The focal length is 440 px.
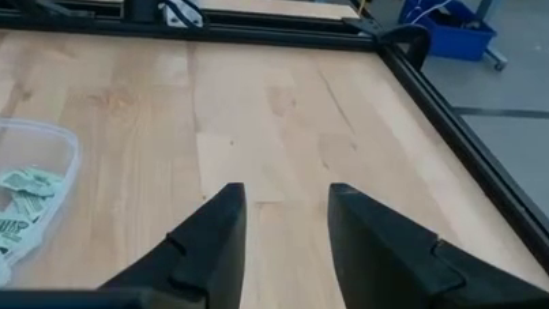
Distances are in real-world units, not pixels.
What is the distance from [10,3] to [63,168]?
29.5cm

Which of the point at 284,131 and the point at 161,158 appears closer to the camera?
the point at 161,158

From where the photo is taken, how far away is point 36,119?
426 mm

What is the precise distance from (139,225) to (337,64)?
387mm

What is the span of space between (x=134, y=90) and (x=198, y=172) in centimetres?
14.8

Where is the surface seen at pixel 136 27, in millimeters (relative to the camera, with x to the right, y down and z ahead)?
(-187, -172, 576)

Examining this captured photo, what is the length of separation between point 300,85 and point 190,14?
186mm

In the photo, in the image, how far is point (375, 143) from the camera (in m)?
0.508

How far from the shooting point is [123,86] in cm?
49.4

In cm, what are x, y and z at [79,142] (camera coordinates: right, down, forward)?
(-18.9, -1.2, 41.5)

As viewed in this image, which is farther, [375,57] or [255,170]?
[375,57]

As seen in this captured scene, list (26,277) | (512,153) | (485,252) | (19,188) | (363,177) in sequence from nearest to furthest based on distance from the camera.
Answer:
(26,277)
(19,188)
(485,252)
(363,177)
(512,153)

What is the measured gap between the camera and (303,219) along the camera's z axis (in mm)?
400

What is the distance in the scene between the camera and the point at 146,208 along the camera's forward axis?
37.1 centimetres

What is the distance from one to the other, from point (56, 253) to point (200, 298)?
311mm

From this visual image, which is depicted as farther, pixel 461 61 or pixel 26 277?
pixel 461 61

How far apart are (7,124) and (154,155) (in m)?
0.148

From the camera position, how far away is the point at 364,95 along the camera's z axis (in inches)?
22.91

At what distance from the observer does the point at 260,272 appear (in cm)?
35.0

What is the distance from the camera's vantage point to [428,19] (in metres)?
2.567

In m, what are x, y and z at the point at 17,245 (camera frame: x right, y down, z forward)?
(-0.189, 0.067, 0.313)

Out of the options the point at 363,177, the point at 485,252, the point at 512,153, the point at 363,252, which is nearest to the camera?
the point at 363,252

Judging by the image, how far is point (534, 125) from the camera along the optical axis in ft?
7.487
